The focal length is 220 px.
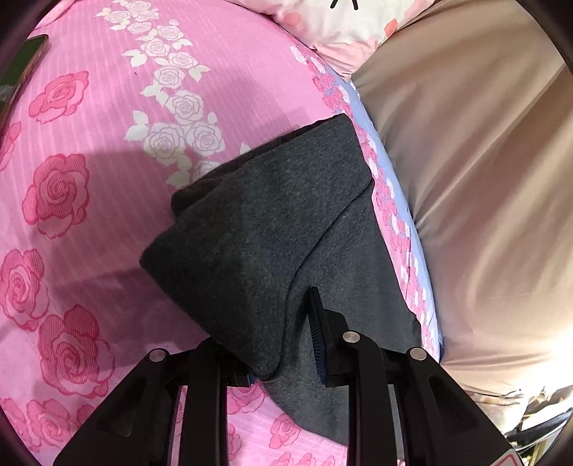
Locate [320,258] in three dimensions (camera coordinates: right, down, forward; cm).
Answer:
(2.3, 1.3, 15.6)

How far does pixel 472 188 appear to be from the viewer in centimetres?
34.5

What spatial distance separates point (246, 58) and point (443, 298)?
74.4 cm

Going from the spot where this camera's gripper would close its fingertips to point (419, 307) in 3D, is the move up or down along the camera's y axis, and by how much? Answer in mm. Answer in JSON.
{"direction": "down", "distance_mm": 133}

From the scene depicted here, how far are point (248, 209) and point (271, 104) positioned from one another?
13.6 centimetres

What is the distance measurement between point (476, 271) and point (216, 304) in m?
0.60

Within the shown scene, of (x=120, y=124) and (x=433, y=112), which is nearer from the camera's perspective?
(x=120, y=124)

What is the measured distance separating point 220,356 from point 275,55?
30.4cm

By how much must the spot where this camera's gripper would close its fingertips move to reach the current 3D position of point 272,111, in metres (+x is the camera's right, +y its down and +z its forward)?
(-0.014, -0.153, 0.047)

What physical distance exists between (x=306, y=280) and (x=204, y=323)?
0.246 feet

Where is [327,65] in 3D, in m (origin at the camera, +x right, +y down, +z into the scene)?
(0.077, -0.338, 0.324)

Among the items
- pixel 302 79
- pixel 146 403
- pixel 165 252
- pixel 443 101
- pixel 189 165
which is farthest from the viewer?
pixel 443 101

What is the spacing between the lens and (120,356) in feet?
0.22

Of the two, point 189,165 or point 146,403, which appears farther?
point 189,165

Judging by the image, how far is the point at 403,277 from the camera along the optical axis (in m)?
0.37

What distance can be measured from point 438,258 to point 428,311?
0.540 feet

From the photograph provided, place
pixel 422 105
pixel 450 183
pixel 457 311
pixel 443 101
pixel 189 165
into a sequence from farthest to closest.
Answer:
pixel 457 311 → pixel 450 183 → pixel 422 105 → pixel 443 101 → pixel 189 165

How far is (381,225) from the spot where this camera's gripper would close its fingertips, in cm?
25.3

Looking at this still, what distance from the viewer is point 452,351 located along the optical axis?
0.62 metres

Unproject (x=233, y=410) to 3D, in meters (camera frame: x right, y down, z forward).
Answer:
(-0.034, 0.104, 0.103)

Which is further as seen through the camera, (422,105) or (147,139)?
(422,105)

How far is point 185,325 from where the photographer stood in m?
0.10

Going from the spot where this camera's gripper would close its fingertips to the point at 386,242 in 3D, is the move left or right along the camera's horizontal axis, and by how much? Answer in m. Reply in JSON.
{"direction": "right", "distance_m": 0.161}

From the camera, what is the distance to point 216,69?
0.14 meters

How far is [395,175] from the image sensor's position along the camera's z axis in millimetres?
480

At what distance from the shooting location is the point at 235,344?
81mm

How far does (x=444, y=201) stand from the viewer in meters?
0.42
